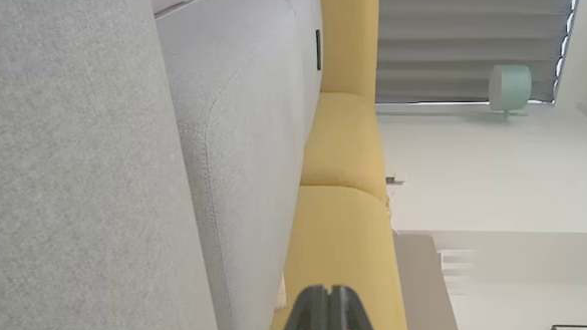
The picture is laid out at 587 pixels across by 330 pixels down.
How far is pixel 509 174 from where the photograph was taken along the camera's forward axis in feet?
8.65

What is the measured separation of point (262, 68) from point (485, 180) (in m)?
1.96

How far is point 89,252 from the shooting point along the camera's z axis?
0.774 ft

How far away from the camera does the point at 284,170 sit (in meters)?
1.04

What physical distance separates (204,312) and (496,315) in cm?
182.5

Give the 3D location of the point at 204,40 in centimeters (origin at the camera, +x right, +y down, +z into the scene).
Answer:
(-14.7, -20.3, 87.8)

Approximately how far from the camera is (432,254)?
193.7cm

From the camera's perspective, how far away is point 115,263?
26.1 centimetres

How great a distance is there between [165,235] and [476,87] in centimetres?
381.4

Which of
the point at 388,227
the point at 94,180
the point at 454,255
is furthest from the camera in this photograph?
the point at 454,255

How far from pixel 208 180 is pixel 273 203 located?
282 millimetres

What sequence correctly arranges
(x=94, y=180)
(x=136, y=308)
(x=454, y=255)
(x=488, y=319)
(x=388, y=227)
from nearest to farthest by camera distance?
(x=94, y=180) < (x=136, y=308) < (x=388, y=227) < (x=488, y=319) < (x=454, y=255)

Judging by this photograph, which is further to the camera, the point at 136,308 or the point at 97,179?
the point at 136,308

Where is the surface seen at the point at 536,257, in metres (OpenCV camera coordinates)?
(1.083, 0.402, 2.085)

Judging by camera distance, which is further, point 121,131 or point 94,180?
point 121,131

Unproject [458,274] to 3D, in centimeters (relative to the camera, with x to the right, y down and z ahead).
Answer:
(74.7, 48.9, 213.9)

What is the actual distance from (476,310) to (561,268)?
0.48 meters

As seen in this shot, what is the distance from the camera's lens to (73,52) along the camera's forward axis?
24.2 centimetres

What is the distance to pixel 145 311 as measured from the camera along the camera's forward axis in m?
0.29

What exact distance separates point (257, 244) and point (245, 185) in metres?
0.12

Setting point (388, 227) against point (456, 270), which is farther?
point (456, 270)

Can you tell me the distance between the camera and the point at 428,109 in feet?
12.17

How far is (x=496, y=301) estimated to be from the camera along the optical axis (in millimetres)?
2008
